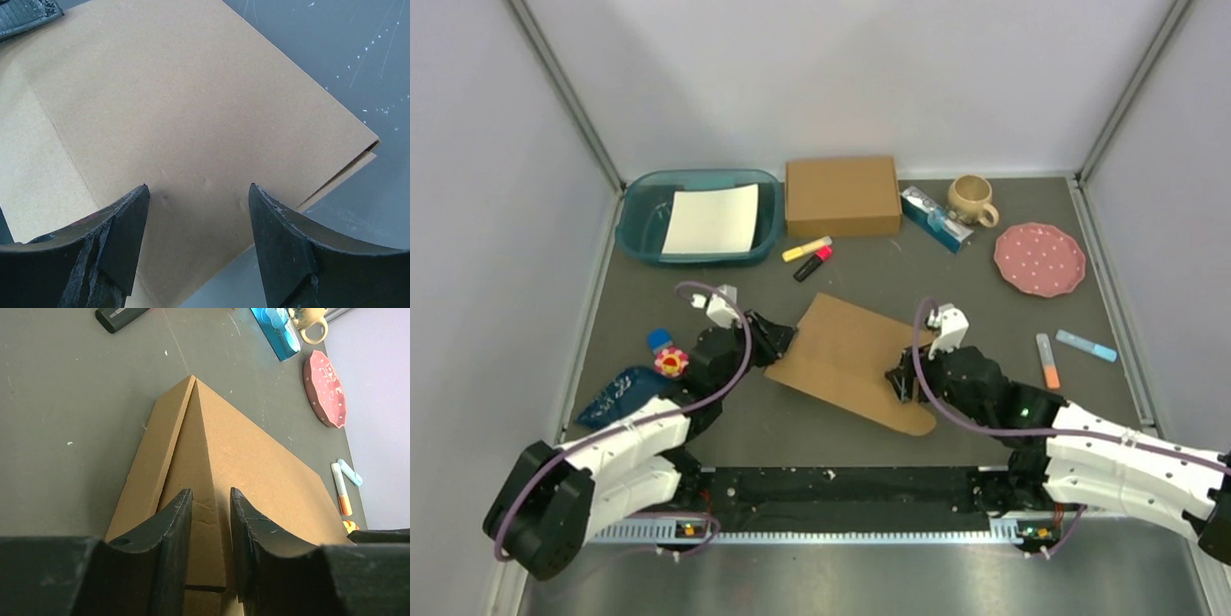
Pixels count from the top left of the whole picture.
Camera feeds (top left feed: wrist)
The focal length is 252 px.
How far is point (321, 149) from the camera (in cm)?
17.6
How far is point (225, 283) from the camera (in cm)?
24.3
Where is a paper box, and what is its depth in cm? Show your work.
Location: (192, 96)
Endpoints: (12, 233), (268, 40)
Apparent span = √((268 − 12)² + (233 − 40)²) = 321 px
True span ≈ 24.4 cm
Depth = focal length × true span ÷ apparent span = 252 × 24.4 ÷ 321 = 19.2 cm
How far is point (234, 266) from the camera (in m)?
0.245
